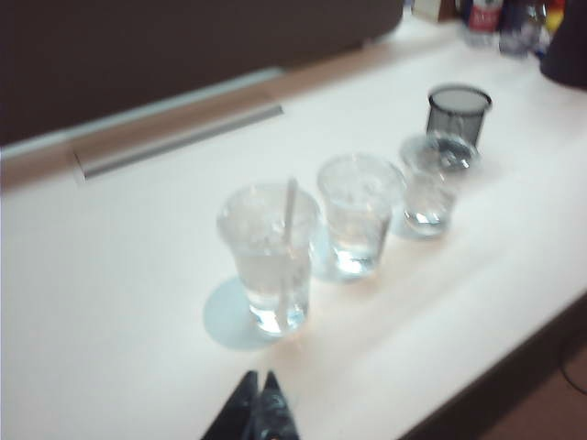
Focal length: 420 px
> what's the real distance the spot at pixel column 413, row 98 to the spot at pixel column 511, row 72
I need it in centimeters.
25.1
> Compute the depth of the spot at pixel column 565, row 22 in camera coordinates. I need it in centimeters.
83.1
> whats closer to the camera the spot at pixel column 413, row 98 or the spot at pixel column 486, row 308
spot at pixel column 486, row 308
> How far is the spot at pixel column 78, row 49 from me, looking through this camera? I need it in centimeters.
67.4
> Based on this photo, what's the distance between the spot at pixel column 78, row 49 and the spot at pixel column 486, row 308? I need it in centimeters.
71.1
